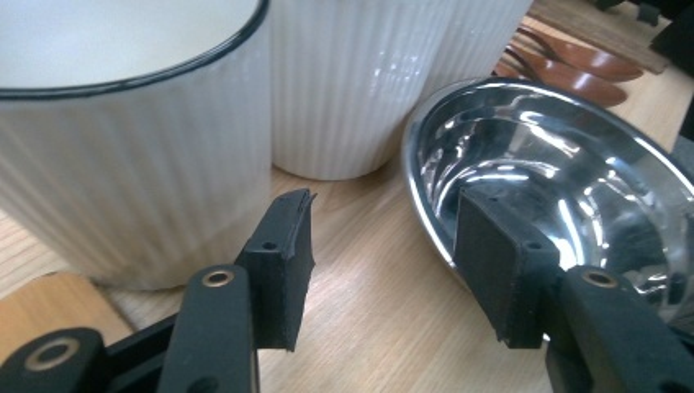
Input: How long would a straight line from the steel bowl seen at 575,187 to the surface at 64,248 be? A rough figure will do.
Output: Just about 0.22 metres.
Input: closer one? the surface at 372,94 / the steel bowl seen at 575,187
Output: The surface at 372,94, it seems.
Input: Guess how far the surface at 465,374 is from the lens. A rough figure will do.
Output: Its depth is about 0.14 metres.
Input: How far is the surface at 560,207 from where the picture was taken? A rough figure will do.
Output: Somewhere near 0.19 metres.
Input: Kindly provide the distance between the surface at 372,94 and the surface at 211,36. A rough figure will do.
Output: It's about 0.06 metres.
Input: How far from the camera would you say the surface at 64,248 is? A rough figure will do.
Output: Approximately 0.11 metres.
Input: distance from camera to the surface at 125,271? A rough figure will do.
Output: About 0.12 metres.
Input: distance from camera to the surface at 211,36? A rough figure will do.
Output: The surface at 211,36 sits about 0.12 metres away.
